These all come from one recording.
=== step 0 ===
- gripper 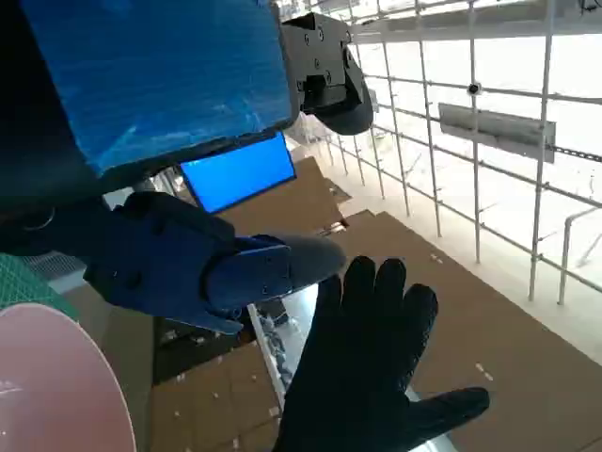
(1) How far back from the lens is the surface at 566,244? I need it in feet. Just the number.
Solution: 8.2
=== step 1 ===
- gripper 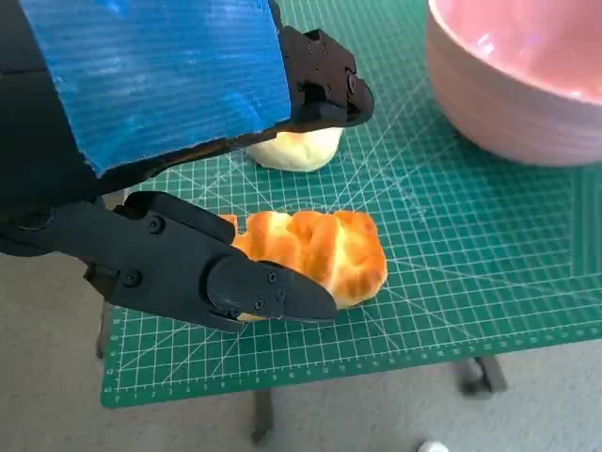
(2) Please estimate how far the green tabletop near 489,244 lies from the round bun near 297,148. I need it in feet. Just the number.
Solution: 0.5
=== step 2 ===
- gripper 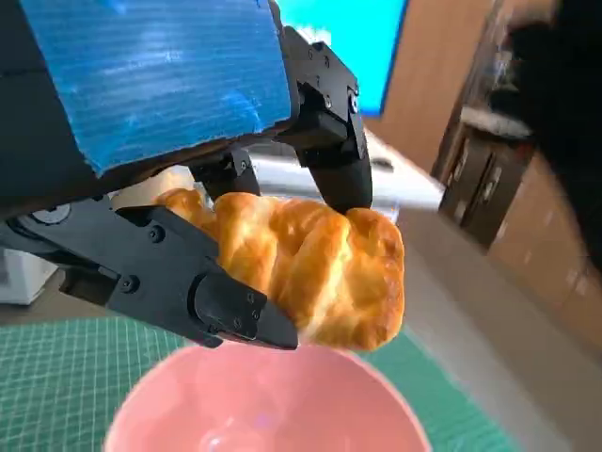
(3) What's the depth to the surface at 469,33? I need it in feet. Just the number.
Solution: 9.8
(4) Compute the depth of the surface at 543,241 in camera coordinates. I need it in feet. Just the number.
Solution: 7.3
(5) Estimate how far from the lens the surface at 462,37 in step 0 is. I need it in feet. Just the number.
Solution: 8.6
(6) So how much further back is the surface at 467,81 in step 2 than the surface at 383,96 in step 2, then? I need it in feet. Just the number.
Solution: 6.6
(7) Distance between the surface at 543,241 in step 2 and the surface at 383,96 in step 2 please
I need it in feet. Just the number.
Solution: 5.7
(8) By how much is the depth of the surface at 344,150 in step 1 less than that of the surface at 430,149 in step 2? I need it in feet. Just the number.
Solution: 10.1
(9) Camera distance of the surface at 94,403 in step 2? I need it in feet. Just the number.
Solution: 1.1
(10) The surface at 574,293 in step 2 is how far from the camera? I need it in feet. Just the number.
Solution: 6.6
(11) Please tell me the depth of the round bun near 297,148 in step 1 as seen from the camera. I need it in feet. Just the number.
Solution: 0.9
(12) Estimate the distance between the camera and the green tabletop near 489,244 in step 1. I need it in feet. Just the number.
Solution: 0.8
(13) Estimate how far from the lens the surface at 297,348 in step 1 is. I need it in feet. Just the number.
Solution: 0.7
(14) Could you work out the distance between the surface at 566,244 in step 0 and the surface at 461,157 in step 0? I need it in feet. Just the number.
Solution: 3.5
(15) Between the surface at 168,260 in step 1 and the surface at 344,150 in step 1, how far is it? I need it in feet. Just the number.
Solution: 0.8
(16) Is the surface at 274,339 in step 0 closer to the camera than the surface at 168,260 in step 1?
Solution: no
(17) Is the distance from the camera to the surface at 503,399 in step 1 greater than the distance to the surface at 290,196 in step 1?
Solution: yes
